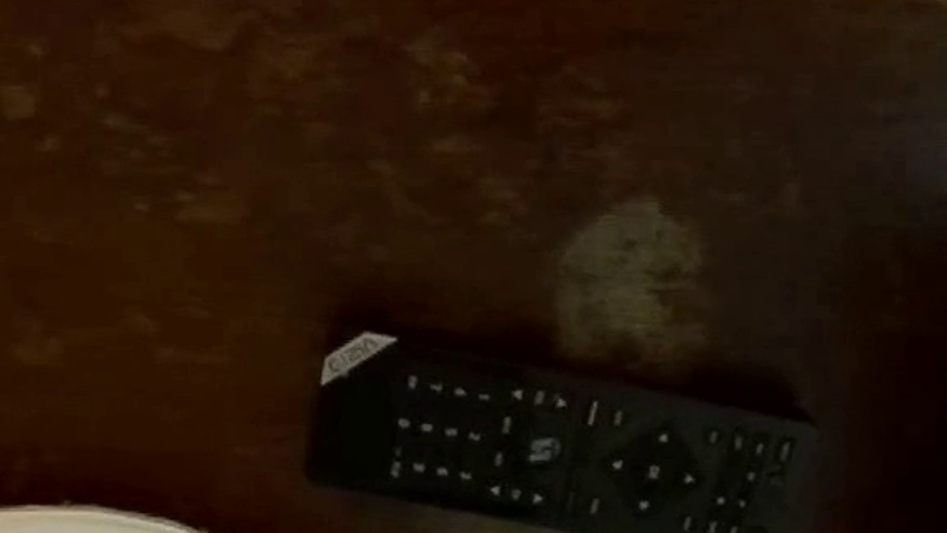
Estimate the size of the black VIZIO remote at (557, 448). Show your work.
Physical size ≈ 16.1 cm
Opposite edges: (319, 402), (801, 497)
Size in pixels = √((801 − 319)² + (497 − 402)²) = 491 px
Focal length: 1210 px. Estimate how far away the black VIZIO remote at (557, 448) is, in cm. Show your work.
Depth = focal length × physical size ÷ size in pixels = 1210 × 16.1 ÷ 491 = 39.7 cm
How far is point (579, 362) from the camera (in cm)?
40.8
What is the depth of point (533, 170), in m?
0.382
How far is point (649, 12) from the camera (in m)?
0.365
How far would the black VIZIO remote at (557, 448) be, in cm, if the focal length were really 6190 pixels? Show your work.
Depth = focal length × physical size ÷ size in pixels = 6190 × 16.1 ÷ 491 = 203.0 cm
